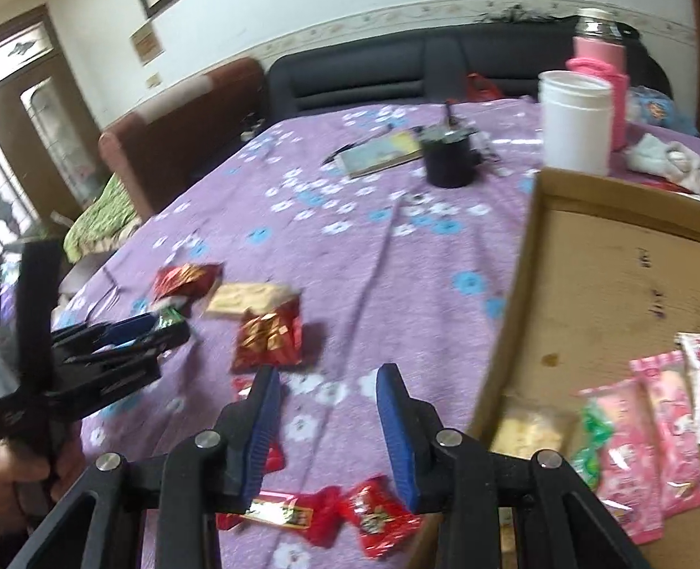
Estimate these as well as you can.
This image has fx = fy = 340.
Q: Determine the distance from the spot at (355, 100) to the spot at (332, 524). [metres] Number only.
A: 1.506
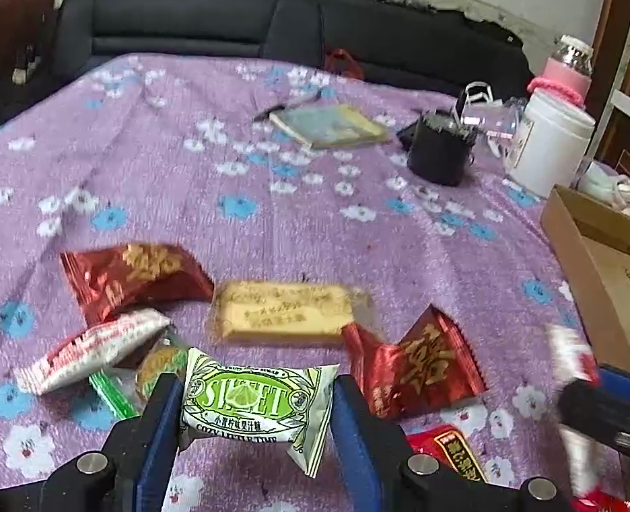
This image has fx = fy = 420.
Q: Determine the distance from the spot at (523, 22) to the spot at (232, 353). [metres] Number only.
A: 1.851
